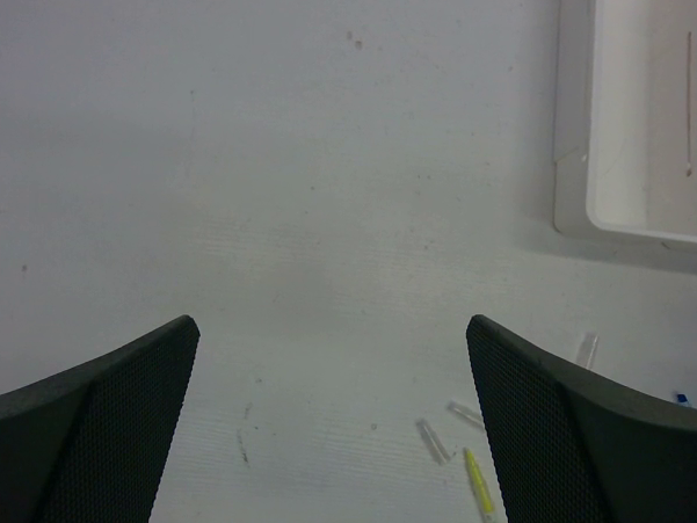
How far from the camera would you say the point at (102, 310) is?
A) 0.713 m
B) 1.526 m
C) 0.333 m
C
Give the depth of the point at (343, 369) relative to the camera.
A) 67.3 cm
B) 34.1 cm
B
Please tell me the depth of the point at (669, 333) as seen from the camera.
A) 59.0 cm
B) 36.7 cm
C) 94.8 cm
B
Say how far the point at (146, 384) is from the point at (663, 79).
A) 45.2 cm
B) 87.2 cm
A
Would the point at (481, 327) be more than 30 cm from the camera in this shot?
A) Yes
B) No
B
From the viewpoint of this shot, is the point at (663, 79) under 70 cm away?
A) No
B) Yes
B
